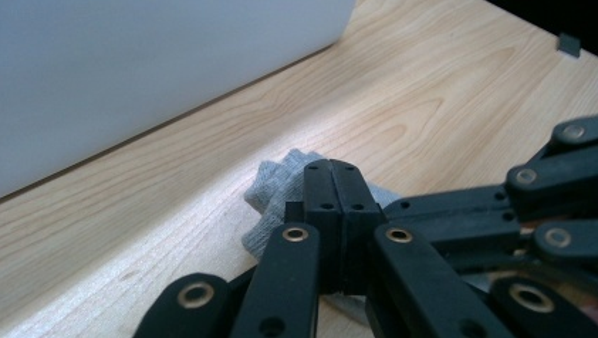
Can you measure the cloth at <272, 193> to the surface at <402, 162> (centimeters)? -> 9.6 centimeters
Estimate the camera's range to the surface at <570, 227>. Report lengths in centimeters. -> 7.1 centimeters
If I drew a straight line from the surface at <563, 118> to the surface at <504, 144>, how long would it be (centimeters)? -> 7.6 centimeters
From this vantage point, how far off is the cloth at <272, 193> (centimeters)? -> 10.1 centimeters
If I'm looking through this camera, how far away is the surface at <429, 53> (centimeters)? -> 25.3 centimeters
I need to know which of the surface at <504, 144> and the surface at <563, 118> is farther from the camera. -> The surface at <563, 118>
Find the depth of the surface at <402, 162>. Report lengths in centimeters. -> 16.9 centimeters
